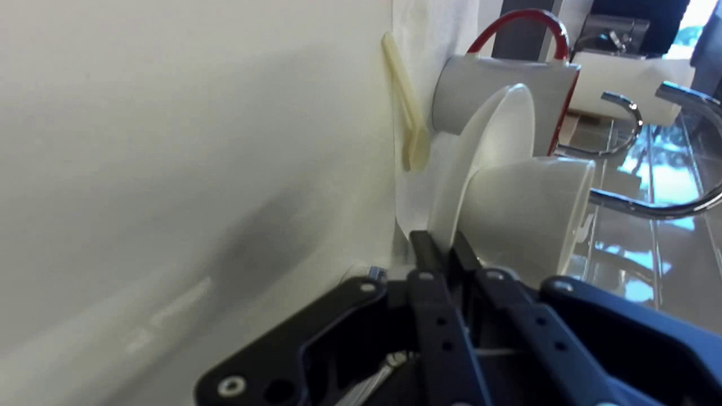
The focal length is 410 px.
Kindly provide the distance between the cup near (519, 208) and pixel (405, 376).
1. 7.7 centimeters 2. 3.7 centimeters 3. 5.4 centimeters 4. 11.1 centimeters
4. 11.1 centimeters
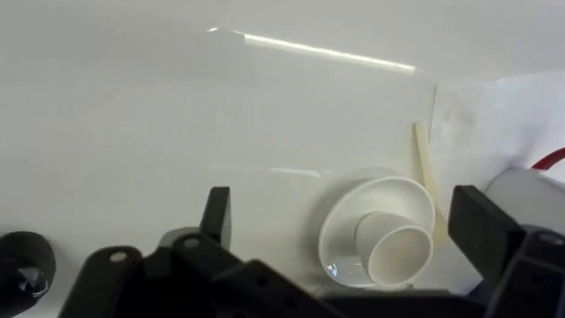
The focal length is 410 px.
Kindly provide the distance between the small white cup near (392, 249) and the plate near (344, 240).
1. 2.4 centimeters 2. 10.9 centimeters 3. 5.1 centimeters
3. 5.1 centimeters
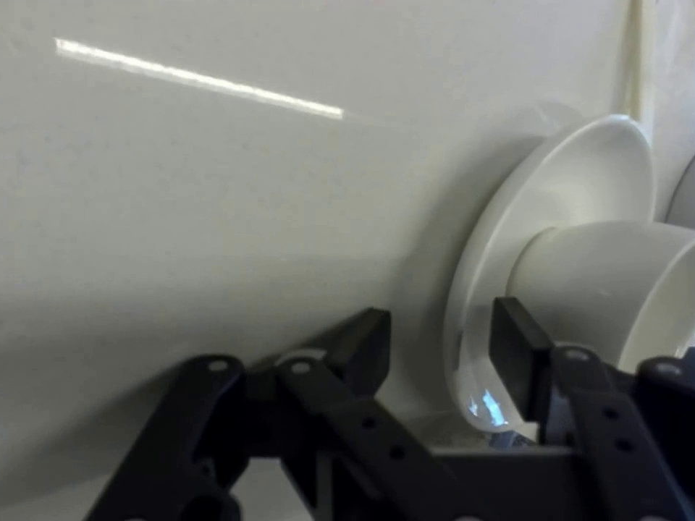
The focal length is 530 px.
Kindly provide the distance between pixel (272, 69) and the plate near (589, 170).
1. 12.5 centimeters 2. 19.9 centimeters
1. 12.5 centimeters
